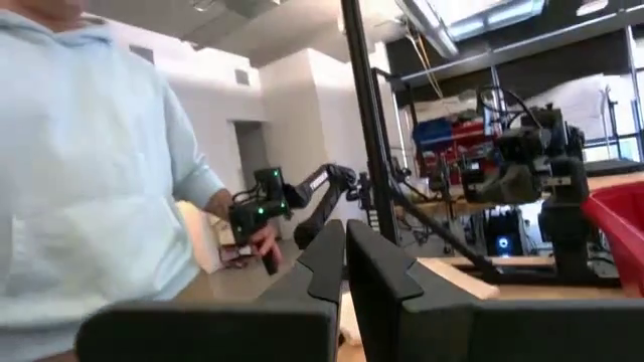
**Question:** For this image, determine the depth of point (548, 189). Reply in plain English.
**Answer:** The distance from the camera to point (548, 189) is 0.469 m.

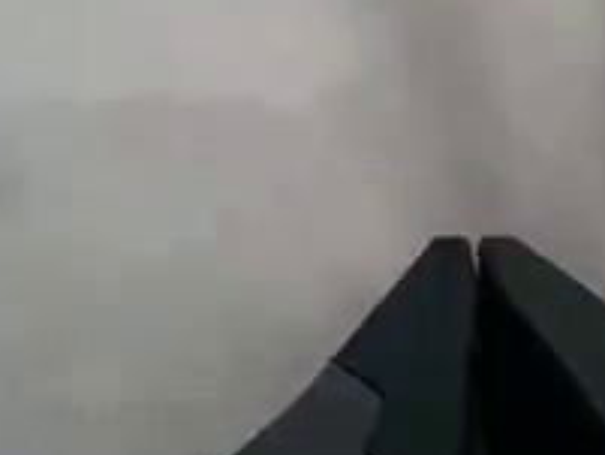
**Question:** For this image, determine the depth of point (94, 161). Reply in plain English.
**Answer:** The distance from the camera to point (94, 161) is 0.148 m.

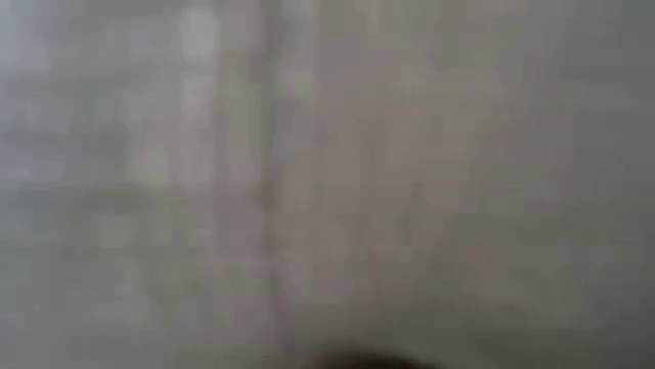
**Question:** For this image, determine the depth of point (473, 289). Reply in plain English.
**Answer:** The distance from the camera to point (473, 289) is 0.025 m.

